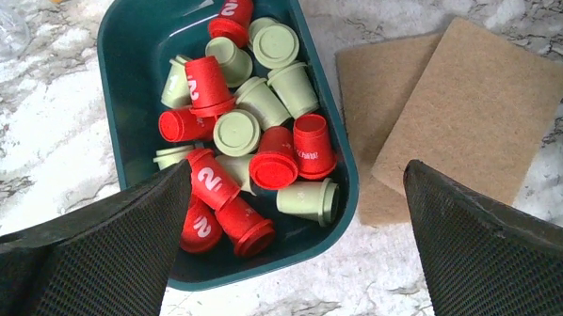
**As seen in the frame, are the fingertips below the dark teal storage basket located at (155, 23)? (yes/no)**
yes

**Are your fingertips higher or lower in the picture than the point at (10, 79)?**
lower

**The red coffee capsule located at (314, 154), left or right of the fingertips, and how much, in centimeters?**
right 1.4 cm

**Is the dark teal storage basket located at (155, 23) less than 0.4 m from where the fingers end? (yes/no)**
yes

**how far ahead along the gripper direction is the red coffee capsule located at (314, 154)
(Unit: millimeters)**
77 mm

